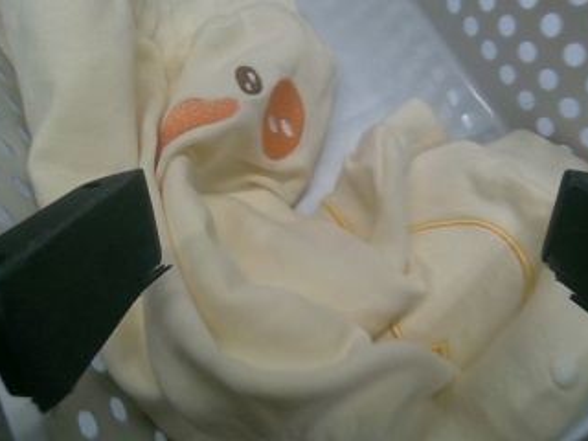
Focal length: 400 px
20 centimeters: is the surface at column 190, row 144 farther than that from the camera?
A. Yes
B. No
B. No
